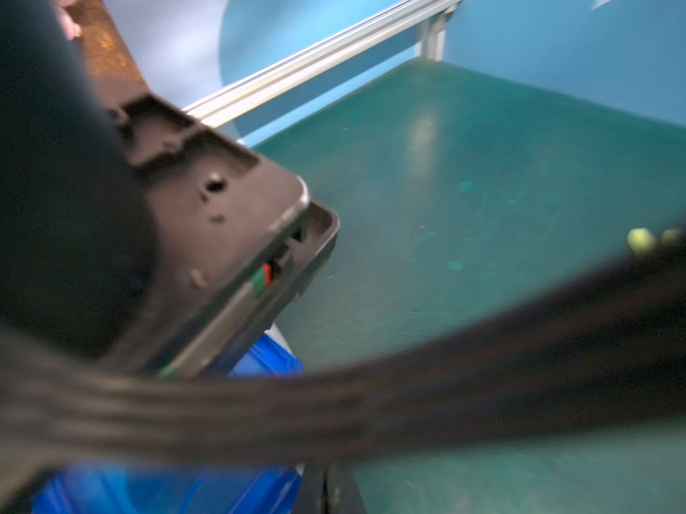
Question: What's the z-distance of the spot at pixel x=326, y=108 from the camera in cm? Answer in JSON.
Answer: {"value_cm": 51.2}

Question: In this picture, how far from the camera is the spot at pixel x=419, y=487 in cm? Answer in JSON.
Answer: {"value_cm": 18.4}

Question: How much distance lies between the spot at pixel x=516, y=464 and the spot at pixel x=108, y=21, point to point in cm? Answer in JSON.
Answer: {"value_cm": 39.4}

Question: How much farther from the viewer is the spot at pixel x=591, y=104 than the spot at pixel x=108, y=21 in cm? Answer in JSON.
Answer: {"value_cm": 20.5}

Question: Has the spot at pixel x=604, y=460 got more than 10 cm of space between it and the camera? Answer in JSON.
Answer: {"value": true}

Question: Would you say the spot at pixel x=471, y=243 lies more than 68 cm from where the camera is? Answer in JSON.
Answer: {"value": false}

